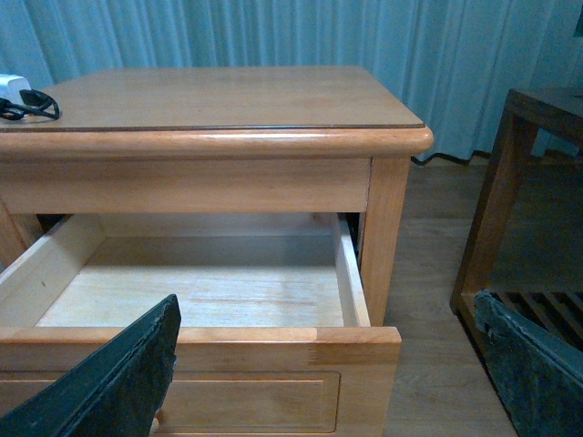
Question: Give me the side offset to the charger seen at x=26, y=104, measured from the fingertips. Roughly is fine.
Answer: 0.26 m left

Question: remaining fingertip advance to the charger seen at x=26, y=104? Roughly is fine.
Answer: Approximately 0.28 m

